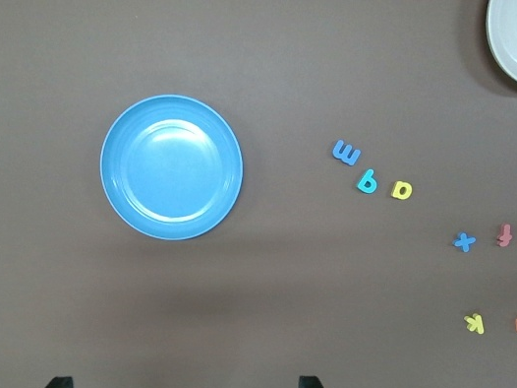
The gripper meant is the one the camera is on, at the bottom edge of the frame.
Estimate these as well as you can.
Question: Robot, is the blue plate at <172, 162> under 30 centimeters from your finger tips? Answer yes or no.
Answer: No

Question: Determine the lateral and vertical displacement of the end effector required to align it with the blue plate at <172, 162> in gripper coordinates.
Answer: Left 4.6 centimeters and up 13.9 centimeters

